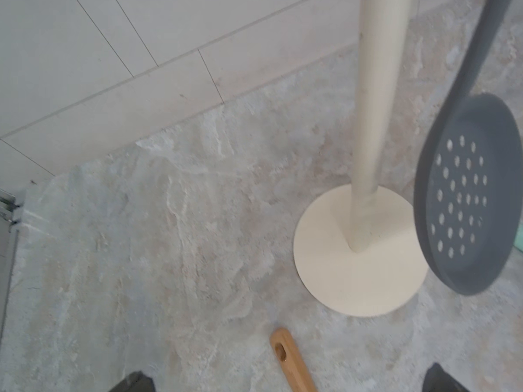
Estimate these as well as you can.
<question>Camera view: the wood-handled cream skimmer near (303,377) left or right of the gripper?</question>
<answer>right</answer>
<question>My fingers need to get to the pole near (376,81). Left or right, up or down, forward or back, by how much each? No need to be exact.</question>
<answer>right by 2 in, then up by 3 in, then forward by 3 in</answer>
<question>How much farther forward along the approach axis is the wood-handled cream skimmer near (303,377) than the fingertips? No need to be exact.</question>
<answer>4 in</answer>
